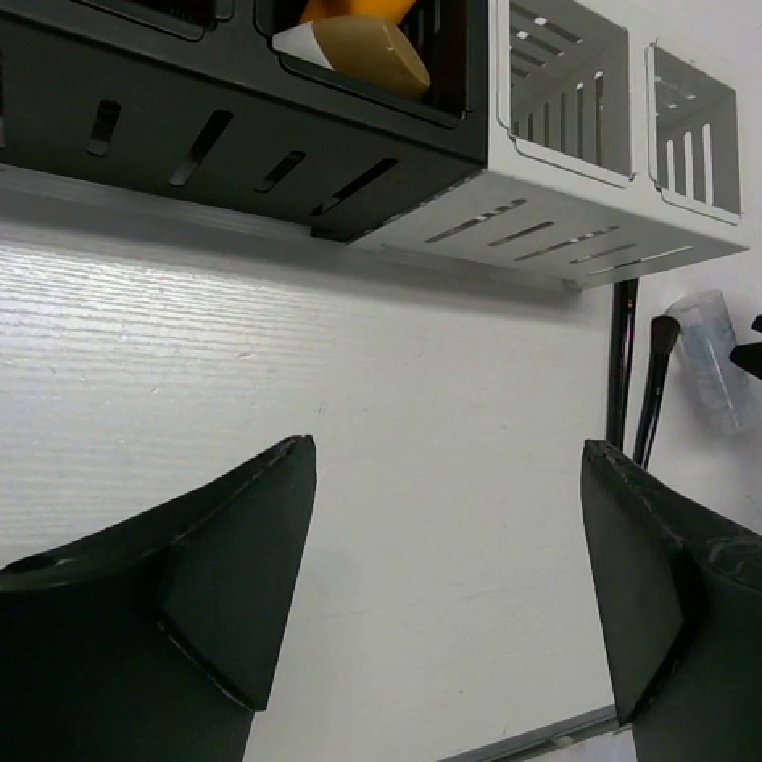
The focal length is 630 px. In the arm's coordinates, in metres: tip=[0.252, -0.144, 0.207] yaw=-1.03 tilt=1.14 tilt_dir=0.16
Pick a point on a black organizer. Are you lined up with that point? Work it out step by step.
Black organizer: at (95, 86)
Going straight down, the gripper lands at: (208, 455)
Gap right in the image ~ -0.069 m
Gap up in the image ~ 0.109 m
Image right, in the arm's axes = (cos(yaw), sin(yaw)) = (cos(-1.03), sin(-1.03)) = (0.515, -0.857)
Image up, in the arm's axes = (-sin(yaw), cos(yaw)) = (0.857, 0.515)
Move = gap right * image right + gap up * image up = -0.069 * (0.515, -0.857) + 0.109 * (0.857, 0.515) = (0.058, 0.115) m
Target = tip + move = (0.252, -0.144) + (0.058, 0.115) = (0.310, -0.029) m
Distance to move = sqrt(0.058**2 + 0.115**2) = 0.129 m
Lined up (within 0.02 m)? 0.129 >= 0.02, so no
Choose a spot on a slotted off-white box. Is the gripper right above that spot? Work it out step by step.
Slotted off-white box: at (611, 181)
Going straight down, the gripper lands at: (208, 455)
Gap right in the image ~ 0.130 m
Gap up in the image ~ 0.123 m
Image right, in the arm's axes = (cos(yaw), sin(yaw)) = (cos(-1.03), sin(-1.03)) = (0.515, -0.857)
Image up, in the arm's axes = (-sin(yaw), cos(yaw)) = (0.857, 0.515)
Move = gap right * image right + gap up * image up = 0.130 * (0.515, -0.857) + 0.123 * (0.857, 0.515) = (0.172, -0.048) m
Target = tip + move = (0.252, -0.144) + (0.172, -0.048) = (0.424, -0.192) m
Distance to move = sqrt(0.172**2 + (-0.048)**2) = 0.179 m
Lined up (within 0.02 m)? 0.179 >= 0.02, so no
